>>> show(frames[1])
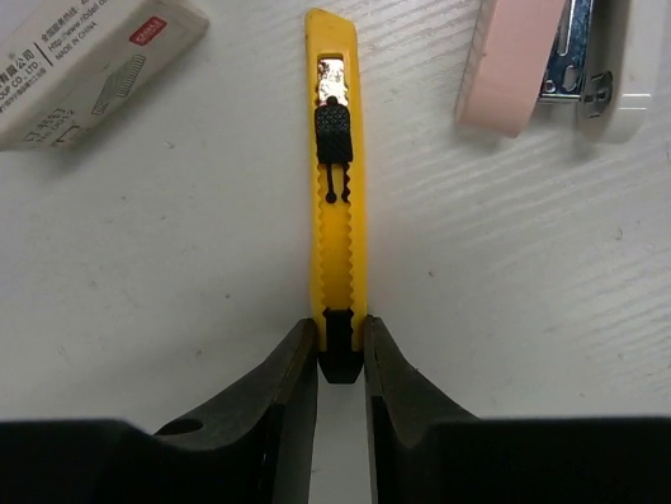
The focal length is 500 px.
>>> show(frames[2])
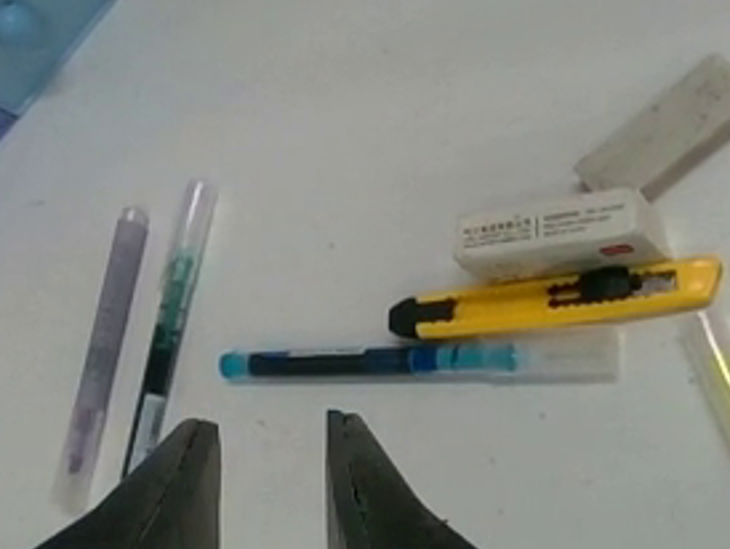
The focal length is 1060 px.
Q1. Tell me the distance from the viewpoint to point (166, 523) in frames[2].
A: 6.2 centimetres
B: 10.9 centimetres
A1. B

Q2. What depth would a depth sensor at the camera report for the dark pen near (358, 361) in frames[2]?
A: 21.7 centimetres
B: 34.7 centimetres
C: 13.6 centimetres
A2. B

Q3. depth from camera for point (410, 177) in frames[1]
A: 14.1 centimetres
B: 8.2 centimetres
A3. A

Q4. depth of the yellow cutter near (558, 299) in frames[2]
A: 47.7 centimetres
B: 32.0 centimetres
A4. B

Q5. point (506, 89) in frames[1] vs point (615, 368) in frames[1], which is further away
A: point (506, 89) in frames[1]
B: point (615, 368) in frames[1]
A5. B

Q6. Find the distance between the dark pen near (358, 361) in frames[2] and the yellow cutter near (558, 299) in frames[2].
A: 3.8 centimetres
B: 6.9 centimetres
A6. B

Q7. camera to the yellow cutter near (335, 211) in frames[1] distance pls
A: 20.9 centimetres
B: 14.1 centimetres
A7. B

